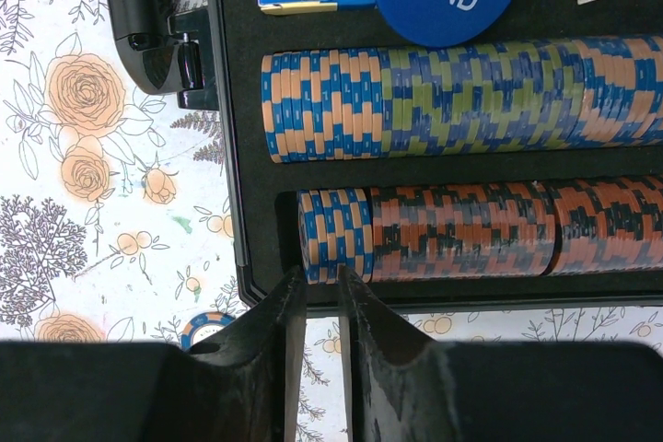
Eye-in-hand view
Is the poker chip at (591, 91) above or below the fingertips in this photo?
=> above
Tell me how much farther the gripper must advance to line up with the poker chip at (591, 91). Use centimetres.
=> ~3.5 cm
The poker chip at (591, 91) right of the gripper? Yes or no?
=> yes
